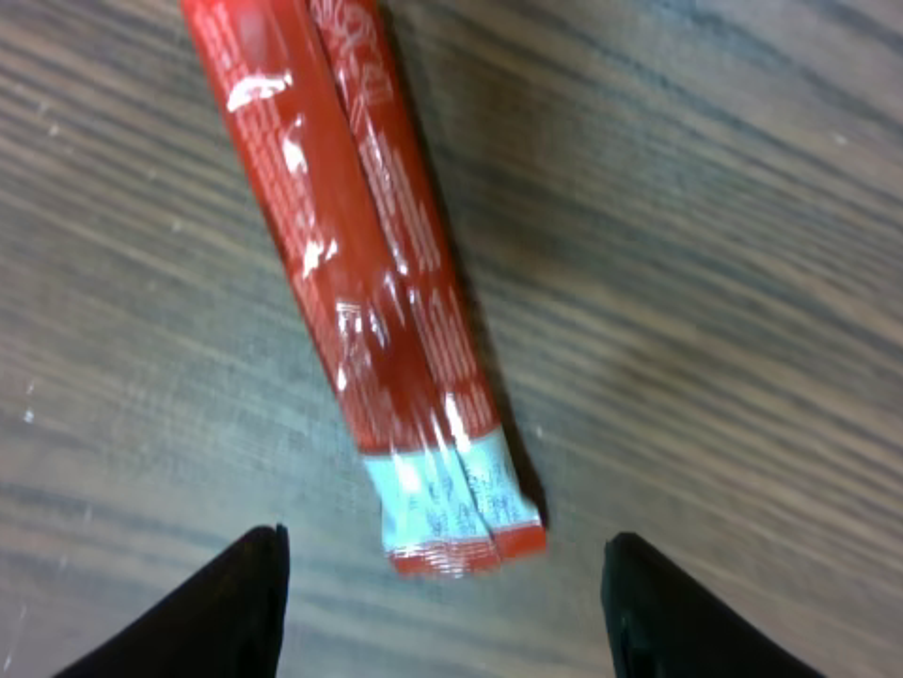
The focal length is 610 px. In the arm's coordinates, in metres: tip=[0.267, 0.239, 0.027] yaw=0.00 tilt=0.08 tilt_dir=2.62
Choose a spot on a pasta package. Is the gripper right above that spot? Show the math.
Pasta package: pixel (315, 115)
Going straight down, the gripper lands at: (458, 474)
Error right in the image ≈ -0.023 m
Error up in the image ≈ 0.064 m
Image right, in the arm's axes = (cos(yaw), sin(yaw)) = (cos(0.00), sin(0.00)) = (1.000, 0.000)
Image up, in the arm's axes = (-sin(yaw), cos(yaw)) = (0.000, 1.000)
Move = error right * image right + error up * image up = -0.023 * (1.000, 0.000) + 0.064 * (0.000, 1.000) = (-0.023, 0.064) m
Target = tip + move = (0.267, 0.239) + (-0.023, 0.064) = (0.244, 0.303) m
Distance to move = sqrt((-0.023)^2 + 0.064^2) = 0.068 m
Lined up (within 0.02 m)? 0.068 >= 0.02, so no
